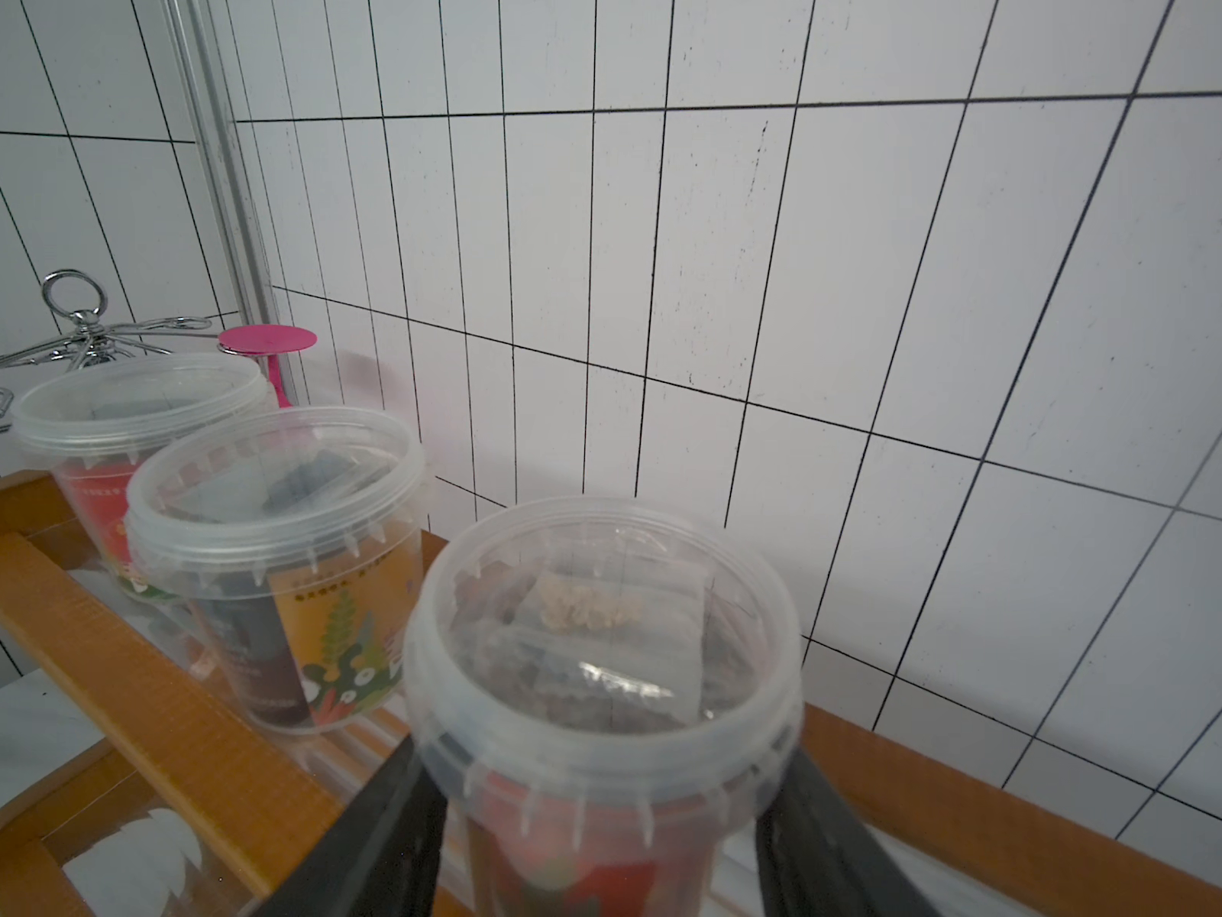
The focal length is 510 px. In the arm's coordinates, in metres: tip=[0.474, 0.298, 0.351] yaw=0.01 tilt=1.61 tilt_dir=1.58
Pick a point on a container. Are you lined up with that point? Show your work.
Container: pixel (275, 517)
Going straight down, the gripper lands at: (591, 885)
Offset right in the picture: about -0.074 m
Offset up in the picture: about 0.033 m
Picture right, in the arm's axes = (cos(yaw), sin(yaw)) = (cos(0.01), sin(0.01)) = (1.000, 0.010)
Picture up, in the arm's axes = (-sin(yaw), cos(yaw)) = (-0.010, 1.000)
Move = offset right * picture right + offset up * picture up = -0.074 * (1.000, 0.010) + 0.033 * (-0.010, 1.000) = (-0.074, 0.032) m
Target = tip + move = (0.474, 0.298) + (-0.074, 0.032) = (0.400, 0.330) m
Distance to move = sqrt((-0.074)^2 + 0.032^2) = 0.081 m
Lined up (within 0.02 m)? 0.081 >= 0.02, so no
